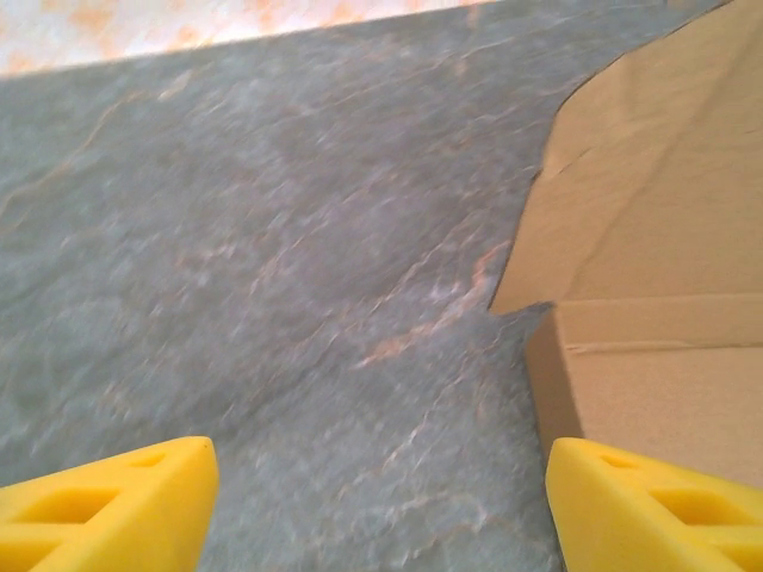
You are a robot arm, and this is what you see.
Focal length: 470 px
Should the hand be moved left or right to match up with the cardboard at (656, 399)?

right

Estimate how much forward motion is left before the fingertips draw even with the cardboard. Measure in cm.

approx. 13.9 cm

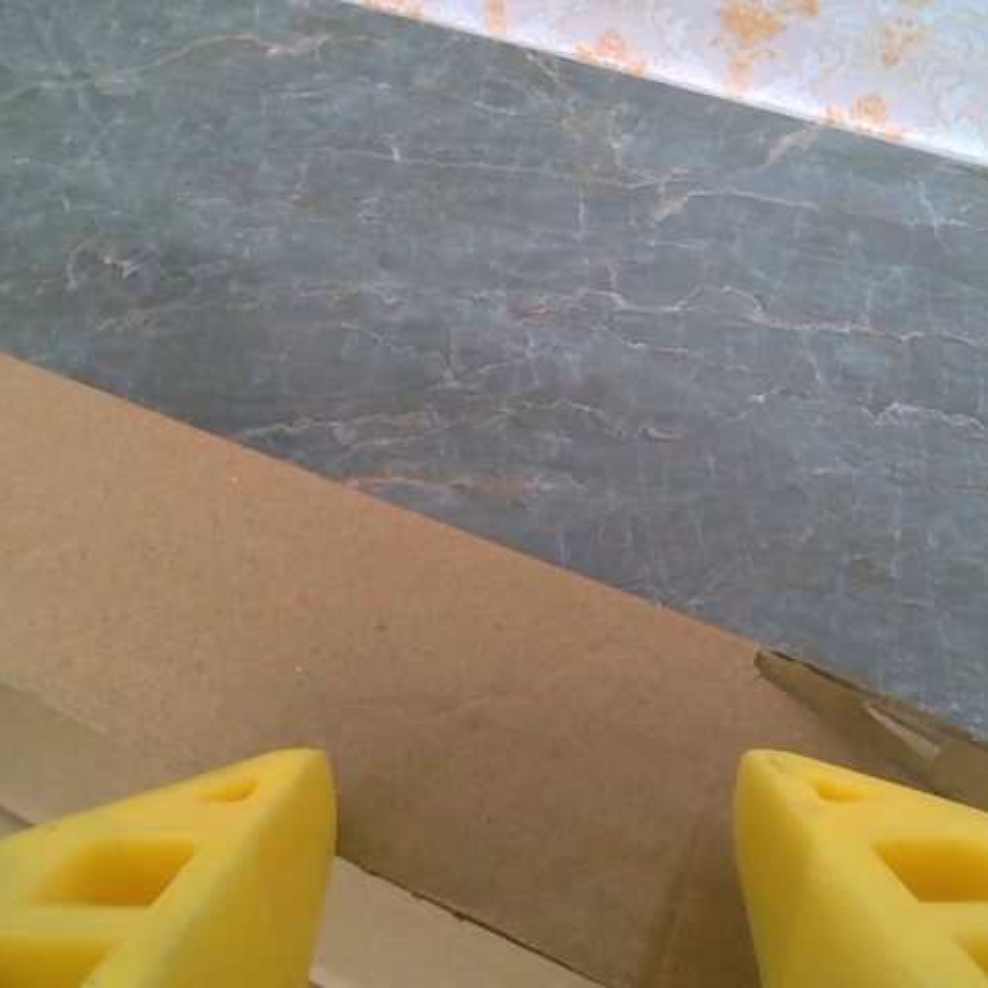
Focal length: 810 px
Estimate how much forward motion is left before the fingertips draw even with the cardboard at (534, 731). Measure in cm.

approx. 1.6 cm

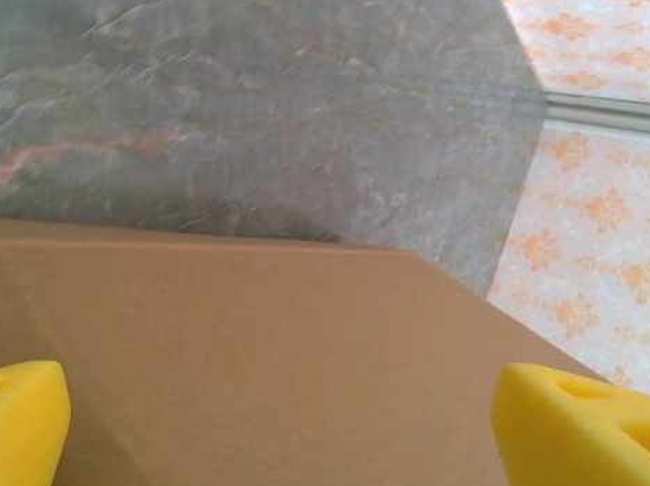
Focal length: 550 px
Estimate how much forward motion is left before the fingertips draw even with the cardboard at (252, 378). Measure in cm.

approx. 3.4 cm

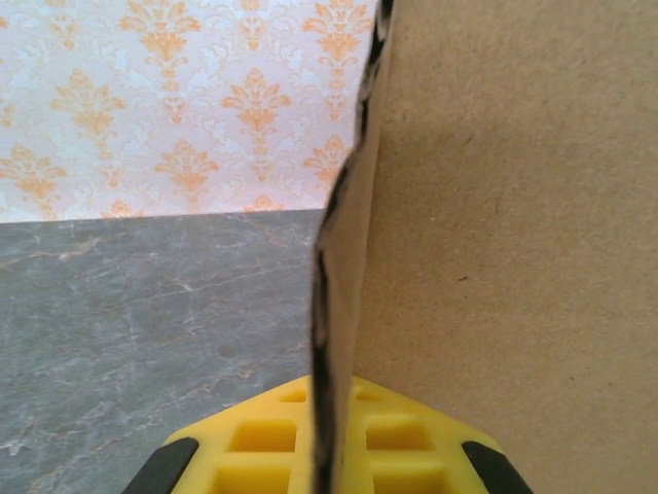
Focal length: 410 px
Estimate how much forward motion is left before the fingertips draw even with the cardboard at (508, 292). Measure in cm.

approx. 0.5 cm

